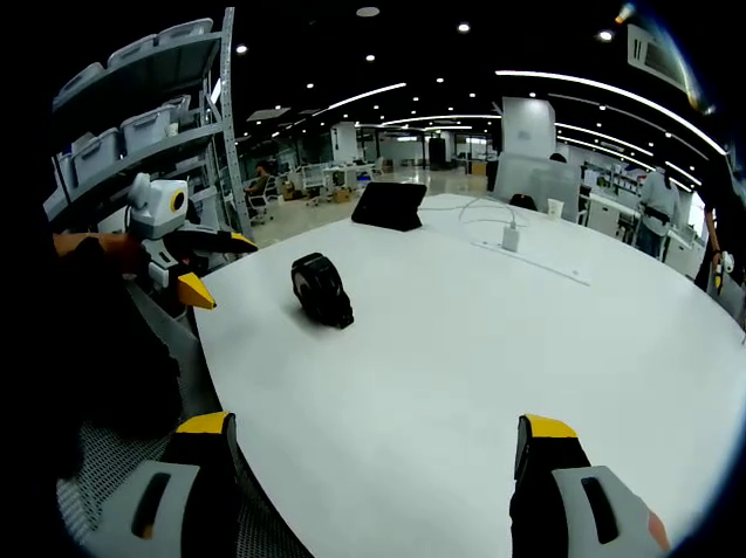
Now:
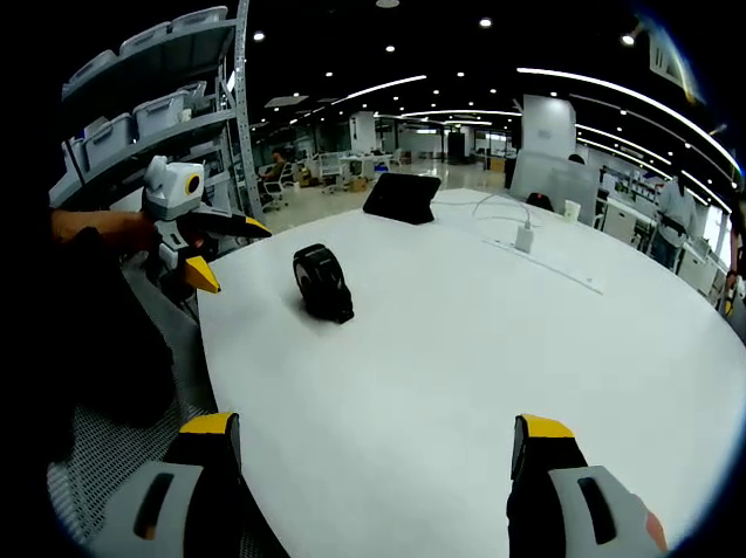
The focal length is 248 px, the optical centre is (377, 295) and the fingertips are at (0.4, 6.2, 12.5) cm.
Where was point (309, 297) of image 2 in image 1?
[308, 305]
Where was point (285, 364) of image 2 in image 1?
[289, 370]
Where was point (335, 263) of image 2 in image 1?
[334, 270]
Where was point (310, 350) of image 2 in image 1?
[311, 356]
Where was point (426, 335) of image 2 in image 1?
[425, 334]
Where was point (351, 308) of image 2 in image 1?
[351, 313]
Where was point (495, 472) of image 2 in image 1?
[497, 472]
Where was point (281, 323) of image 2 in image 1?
[281, 331]
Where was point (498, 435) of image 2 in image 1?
[498, 436]
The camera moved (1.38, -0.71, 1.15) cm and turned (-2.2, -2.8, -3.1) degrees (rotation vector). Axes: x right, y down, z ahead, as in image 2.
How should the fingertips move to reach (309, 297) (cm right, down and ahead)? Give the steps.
Match in image 1: (308, 305)
Lens distortion: small
With the camera's turn undone = (308, 305) rotated by (2.2, 2.8, 3.1) degrees = (321, 292)
Disparity in x = 321 − 309 = 12 px
Pixels from centre = 321 − 377 = -56 px
Depth = (focal length × move right − pixels from centre × move ahead) / disparity = (248 × 1.38 − (-56) × 1.15) / 12 = (342.24 − (-64.4)) / 12 = 406.64 / 12 = 33.9 cm
Right of the camera ≈ -9.5 cm
Down from the camera ≈ 0.4 cm
From the fingertips = (right, down, depth) − fingertips = (-9.5, 0.4, 33.9) − (0.4, 6.2, 12.5) = (-9.9, -5.8, 21.4) cm
Between the fingers? no
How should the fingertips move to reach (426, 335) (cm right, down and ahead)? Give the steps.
Match in image 1: (425, 334)
Lens distortion: small
With the camera's turn undone = (425, 334) rotated by (2.2, 2.8, 3.1) degrees = (435, 328)
Disparity in x = 435 − 426 = 9 px, too small to triangulate
Depth by eye ≈ 29.2 cm
Right of the camera ≈ 5.9 cm
Down from the camera ≈ 4.8 cm
From the fingertips = (right, down, depth) − fingertips = (5.9, 4.8, 29.2) − (0.4, 6.2, 12.5) = (5.5, -1.4, 16.7) cm
Between the fingers? no
